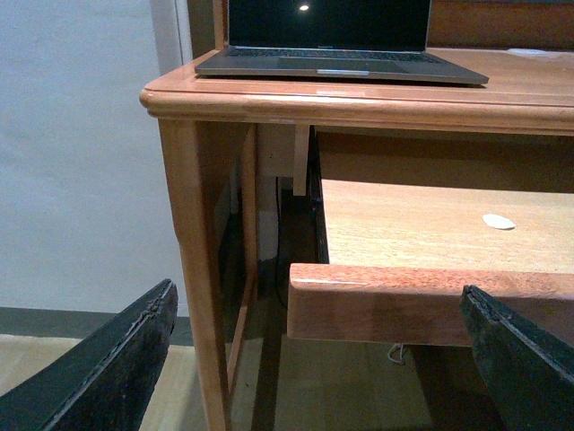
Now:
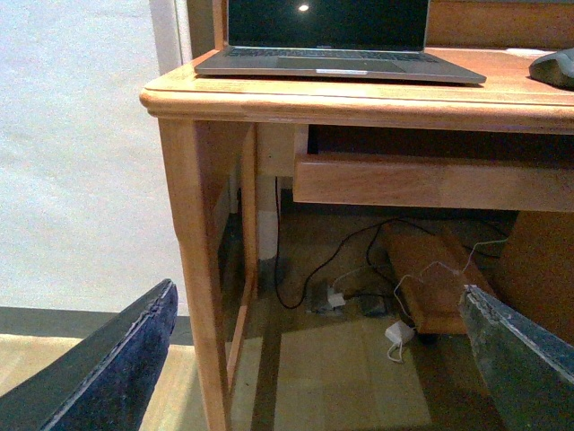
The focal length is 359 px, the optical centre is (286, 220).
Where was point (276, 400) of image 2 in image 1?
[276, 401]
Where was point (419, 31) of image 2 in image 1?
[420, 32]
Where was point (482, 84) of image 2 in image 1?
[484, 85]
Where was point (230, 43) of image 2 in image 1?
[231, 43]
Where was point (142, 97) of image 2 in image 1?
[142, 97]
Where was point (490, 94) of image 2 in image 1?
[492, 95]
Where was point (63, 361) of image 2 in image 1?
on the gripper
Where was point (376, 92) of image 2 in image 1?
[377, 93]
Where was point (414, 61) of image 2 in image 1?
[416, 61]
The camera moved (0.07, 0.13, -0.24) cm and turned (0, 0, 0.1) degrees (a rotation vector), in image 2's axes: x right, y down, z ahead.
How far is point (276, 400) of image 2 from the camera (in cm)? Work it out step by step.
In image 1: (276, 401)
Lens distortion: small
With the camera's turn undone = (276, 401) rotated by (0, 0, -0.1) degrees = (276, 401)
Shift in y = 401 − 400 = 1 px, too small to triangulate
Depth by eye ≈ 87.0 cm
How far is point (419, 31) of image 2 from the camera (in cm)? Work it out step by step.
In image 1: (420, 32)
Lens distortion: small
With the camera's turn undone = (420, 32) rotated by (0, 0, -0.1) degrees = (420, 32)
Shift in x = 420 − 419 = 1 px, too small to triangulate
Depth by eye ≈ 51.3 cm
